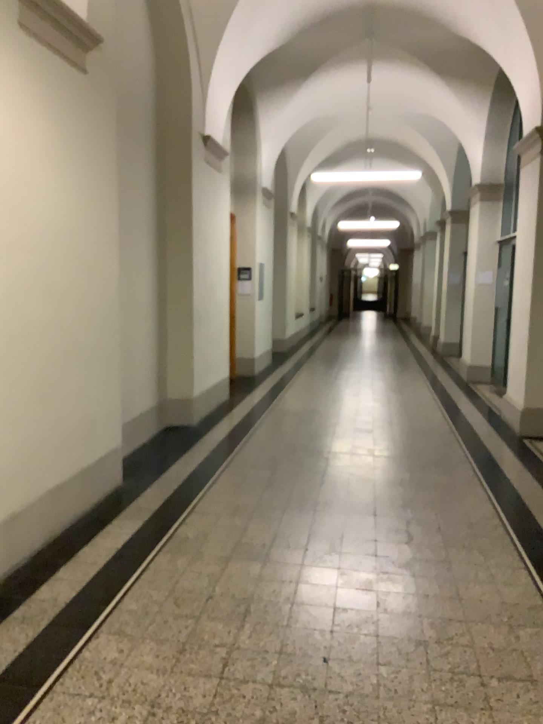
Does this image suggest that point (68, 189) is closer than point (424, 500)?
Yes

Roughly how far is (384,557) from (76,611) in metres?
1.64

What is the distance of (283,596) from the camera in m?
2.96

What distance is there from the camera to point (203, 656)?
2.49 m

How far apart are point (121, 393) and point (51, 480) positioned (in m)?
1.20

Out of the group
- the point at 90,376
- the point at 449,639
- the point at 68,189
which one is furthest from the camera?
the point at 90,376

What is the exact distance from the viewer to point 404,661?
2471mm

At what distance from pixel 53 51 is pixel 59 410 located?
203cm

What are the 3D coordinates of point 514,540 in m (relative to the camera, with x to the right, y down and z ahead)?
(1.49, 1.13, 3.71)

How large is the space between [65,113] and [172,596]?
2.74m

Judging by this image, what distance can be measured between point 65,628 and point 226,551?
1.00 meters

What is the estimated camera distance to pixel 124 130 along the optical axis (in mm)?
4539

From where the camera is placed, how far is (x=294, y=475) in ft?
15.6

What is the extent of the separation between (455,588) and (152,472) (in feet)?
7.83

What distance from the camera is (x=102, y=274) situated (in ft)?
13.6

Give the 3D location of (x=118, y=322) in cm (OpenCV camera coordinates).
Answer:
(-111, -23, 448)

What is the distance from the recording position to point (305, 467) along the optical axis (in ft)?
16.3

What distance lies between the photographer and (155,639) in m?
2.61

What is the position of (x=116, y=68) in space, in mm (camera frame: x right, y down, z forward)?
(-1094, -2027, 4320)

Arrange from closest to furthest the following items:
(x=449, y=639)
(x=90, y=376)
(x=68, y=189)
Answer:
(x=449, y=639), (x=68, y=189), (x=90, y=376)

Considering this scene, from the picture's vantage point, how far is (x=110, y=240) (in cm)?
428

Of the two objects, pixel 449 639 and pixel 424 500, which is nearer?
pixel 449 639
